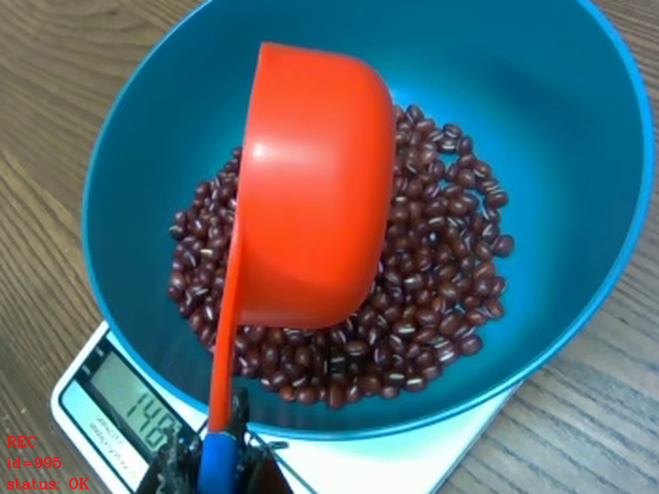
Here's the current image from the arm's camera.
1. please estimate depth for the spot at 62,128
360 mm.
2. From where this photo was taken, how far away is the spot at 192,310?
219 mm.
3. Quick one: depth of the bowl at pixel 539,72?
211 mm.
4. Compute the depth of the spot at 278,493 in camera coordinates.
74 mm.
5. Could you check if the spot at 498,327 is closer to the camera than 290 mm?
Yes.
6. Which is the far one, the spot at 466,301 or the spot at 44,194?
The spot at 44,194.
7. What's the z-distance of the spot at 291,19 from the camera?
237 mm.
